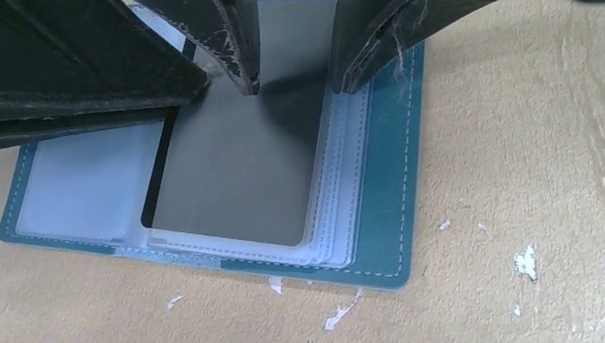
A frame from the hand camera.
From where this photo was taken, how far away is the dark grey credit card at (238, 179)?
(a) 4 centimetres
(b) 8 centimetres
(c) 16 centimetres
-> c
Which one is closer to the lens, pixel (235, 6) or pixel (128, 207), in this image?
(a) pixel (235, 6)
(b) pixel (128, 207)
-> a
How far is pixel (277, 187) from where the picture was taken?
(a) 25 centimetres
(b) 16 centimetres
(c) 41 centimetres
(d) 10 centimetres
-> b
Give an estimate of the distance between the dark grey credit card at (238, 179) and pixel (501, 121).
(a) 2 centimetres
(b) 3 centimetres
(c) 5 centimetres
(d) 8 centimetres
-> d
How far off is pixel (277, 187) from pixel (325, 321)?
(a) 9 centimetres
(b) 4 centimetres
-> b
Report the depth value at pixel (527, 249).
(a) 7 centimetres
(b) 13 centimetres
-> b
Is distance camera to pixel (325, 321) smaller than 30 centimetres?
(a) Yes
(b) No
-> a
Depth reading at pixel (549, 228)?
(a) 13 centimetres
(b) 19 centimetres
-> a
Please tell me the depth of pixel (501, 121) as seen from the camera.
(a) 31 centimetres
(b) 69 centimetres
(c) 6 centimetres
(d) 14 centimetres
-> d
